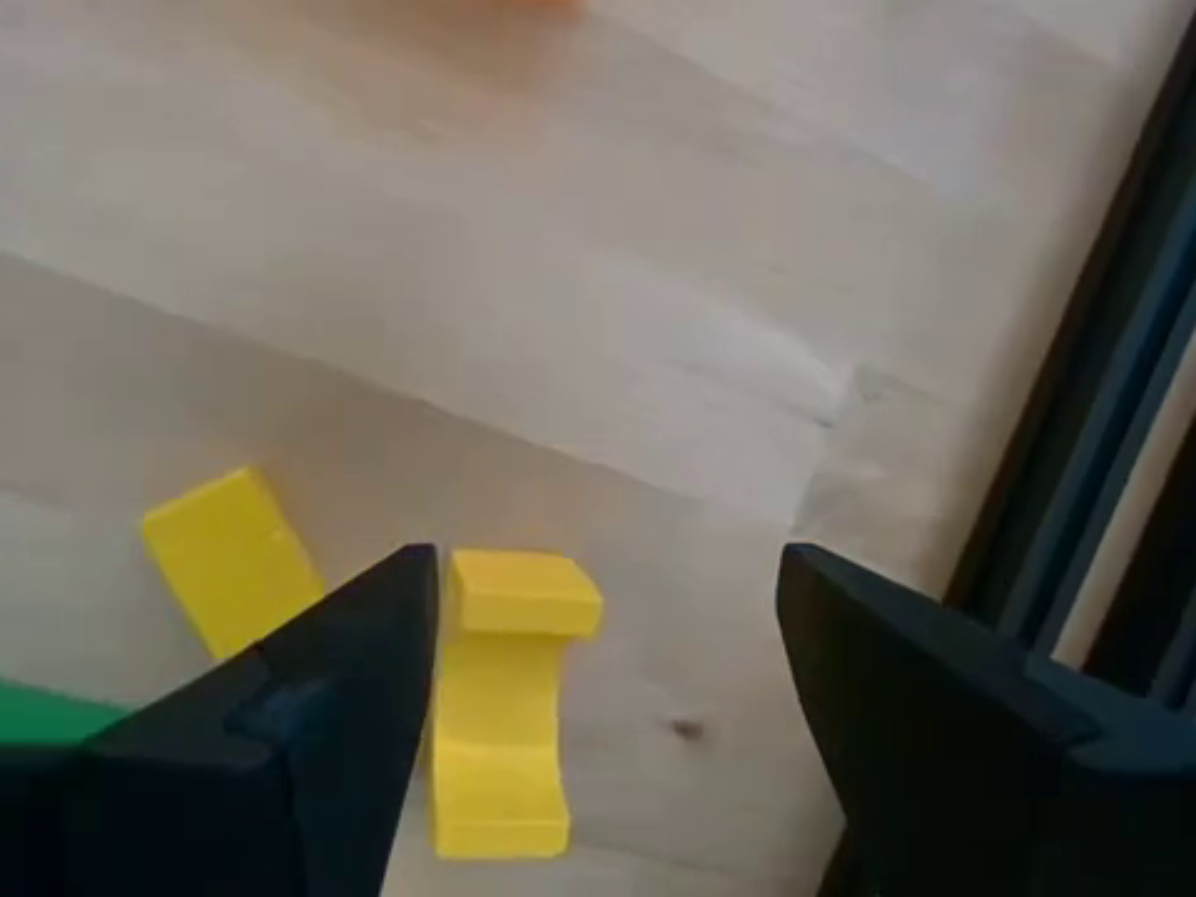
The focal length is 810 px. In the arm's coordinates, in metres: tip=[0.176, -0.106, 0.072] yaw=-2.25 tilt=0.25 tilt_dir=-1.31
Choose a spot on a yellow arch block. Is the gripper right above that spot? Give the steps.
Yellow arch block: at (502, 698)
Going straight down, the gripper lands at: (532, 469)
Gap right in the picture: about -0.009 m
Gap up in the picture: about -0.050 m
Picture right, in the arm's axes = (cos(yaw), sin(yaw)) = (cos(-2.25), sin(-2.25)) = (-0.628, -0.778)
Picture up, in the arm's axes = (-sin(yaw), cos(yaw)) = (0.778, -0.628)
Move = gap right * picture right + gap up * picture up = -0.009 * (-0.628, -0.778) + (-0.050) * (0.778, -0.628) = (-0.033, 0.038) m
Target = tip + move = (0.176, -0.106) + (-0.033, 0.038) = (0.143, -0.068) m
Distance to move = sqrt((-0.033)^2 + 0.038^2) = 0.050 m
Lined up (within 0.02 m)? 0.050 >= 0.02, so no
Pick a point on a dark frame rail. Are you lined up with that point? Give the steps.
Dark frame rail: at (1142, 427)
Going straight down, the gripper lands at: (532, 469)
Gap right in the picture: about 0.157 m
Gap up in the picture: about 0.009 m
Picture right, in the arm's axes = (cos(yaw), sin(yaw)) = (cos(-2.25), sin(-2.25)) = (-0.628, -0.778)
Picture up, in the arm's axes = (-sin(yaw), cos(yaw)) = (0.778, -0.628)
Move = gap right * picture right + gap up * picture up = 0.157 * (-0.628, -0.778) + 0.009 * (0.778, -0.628) = (-0.092, -0.128) m
Target = tip + move = (0.176, -0.106) + (-0.092, -0.128) = (0.084, -0.234) m
Distance to move = sqrt((-0.092)^2 + (-0.128)^2) = 0.158 m
Lined up (within 0.02 m)? 0.158 >= 0.02, so no
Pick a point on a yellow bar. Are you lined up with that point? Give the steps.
Yellow bar: at (232, 561)
Going straight down, the gripper lands at: (532, 469)
Gap right in the picture: about -0.064 m
Gap up in the picture: about -0.014 m
Picture right, in the arm's axes = (cos(yaw), sin(yaw)) = (cos(-2.25), sin(-2.25)) = (-0.628, -0.778)
Picture up, in the arm's axes = (-sin(yaw), cos(yaw)) = (0.778, -0.628)
Move = gap right * picture right + gap up * picture up = -0.064 * (-0.628, -0.778) + (-0.014) * (0.778, -0.628) = (0.029, 0.059) m
Target = tip + move = (0.176, -0.106) + (0.029, 0.059) = (0.205, -0.047) m
Distance to move = sqrt(0.029^2 + 0.059^2) = 0.066 m
Lined up (within 0.02 m)? 0.066 >= 0.02, so no
